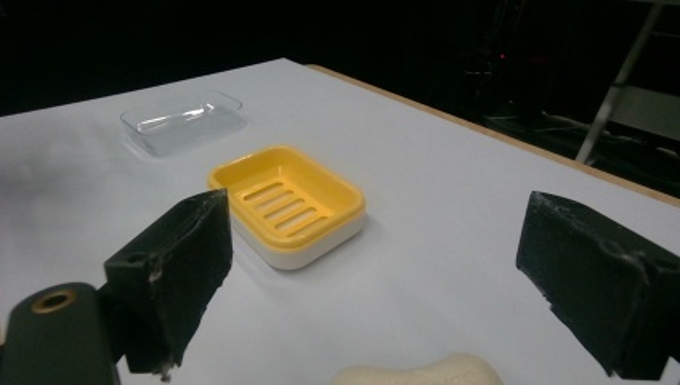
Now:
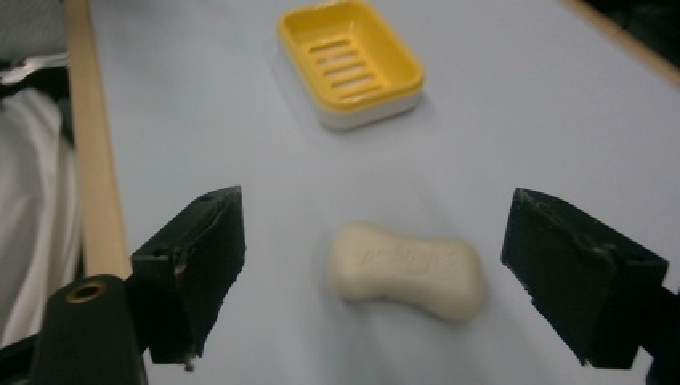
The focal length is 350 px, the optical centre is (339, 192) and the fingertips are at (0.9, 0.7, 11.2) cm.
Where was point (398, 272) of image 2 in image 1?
out of view
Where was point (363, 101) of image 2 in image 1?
[312, 234]
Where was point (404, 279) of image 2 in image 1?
out of view
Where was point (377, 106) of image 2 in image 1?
[327, 236]
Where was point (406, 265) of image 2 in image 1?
out of view
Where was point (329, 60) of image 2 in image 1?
[266, 203]
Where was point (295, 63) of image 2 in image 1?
[233, 212]
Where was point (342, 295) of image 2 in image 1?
out of view
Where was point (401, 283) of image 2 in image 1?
out of view
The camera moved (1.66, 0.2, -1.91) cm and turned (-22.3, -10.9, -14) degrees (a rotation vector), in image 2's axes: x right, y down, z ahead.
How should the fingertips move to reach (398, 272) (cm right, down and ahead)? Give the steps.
In image 1: out of view, so can't triangulate
Depth ≈ 19.9 cm
Right of the camera = (x - centre x) * depth / focal length = (398 - 339) * 19.9 / 350 = 3.4 cm
Down from the camera = (y - centre y) * depth / focal length = (272 - 192) * 19.9 / 350 = 4.5 cm
From the fingertips = (right, down, depth) - fingertips = (3.4, 4.5, 19.9) - (0.9, 0.7, 11.2) = (2.5, 3.8, 8.7) cm
Would closing now pinch that exact spot? no
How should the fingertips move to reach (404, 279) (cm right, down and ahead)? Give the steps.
In image 1: out of view, so can't triangulate
Depth ≈ 19.8 cm
Right of the camera = (x - centre x) * depth / focal length = (404 - 339) * 19.8 / 350 = 3.7 cm
Down from the camera = (y - centre y) * depth / focal length = (279 - 192) * 19.8 / 350 = 4.9 cm
From the fingertips = (right, down, depth) - fingertips = (3.7, 4.9, 19.8) - (0.9, 0.7, 11.2) = (2.8, 4.2, 8.6) cm
Would closing now pinch that exact spot? no
